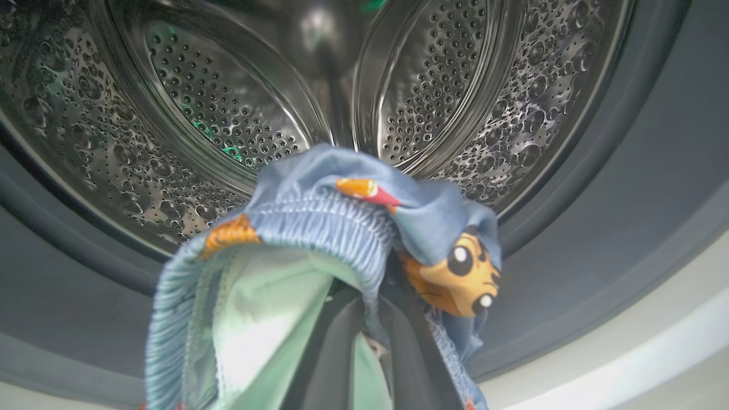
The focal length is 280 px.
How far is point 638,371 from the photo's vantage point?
0.15 meters

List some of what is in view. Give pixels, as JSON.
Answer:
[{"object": "light blue garment", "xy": [319, 228]}]

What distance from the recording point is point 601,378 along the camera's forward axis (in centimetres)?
16.1

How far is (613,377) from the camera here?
0.521 feet
